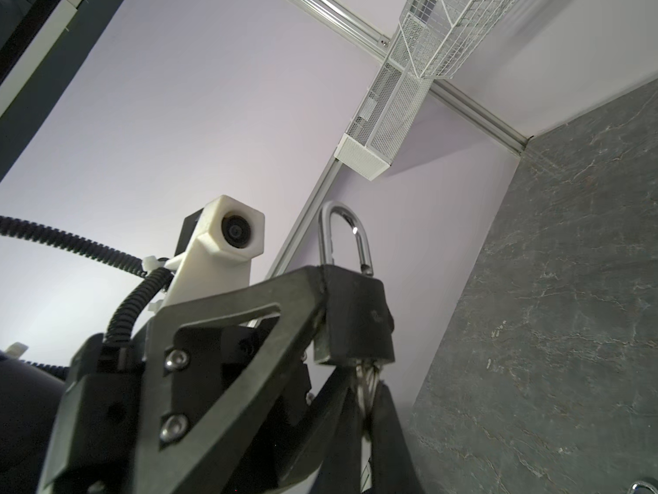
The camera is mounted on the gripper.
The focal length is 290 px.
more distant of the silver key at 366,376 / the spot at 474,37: spot at 474,37
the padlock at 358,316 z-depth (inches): 3.9
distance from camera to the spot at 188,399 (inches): 4.3
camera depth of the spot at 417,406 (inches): 23.8
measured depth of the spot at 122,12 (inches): 26.6
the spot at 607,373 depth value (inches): 11.3
